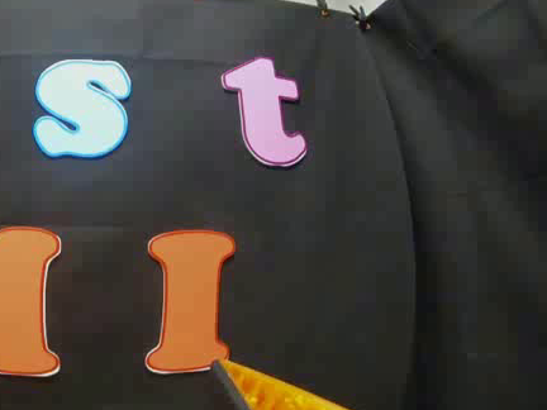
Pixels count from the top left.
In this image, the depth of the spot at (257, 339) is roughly 75 cm.
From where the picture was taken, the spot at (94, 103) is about 72 cm away.
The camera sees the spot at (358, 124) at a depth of 97 cm.
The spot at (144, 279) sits 69 cm from the camera.
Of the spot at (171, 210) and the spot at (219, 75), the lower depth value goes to the spot at (171, 210).
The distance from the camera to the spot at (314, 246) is 84 cm.
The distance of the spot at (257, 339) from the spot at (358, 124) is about 59 cm.
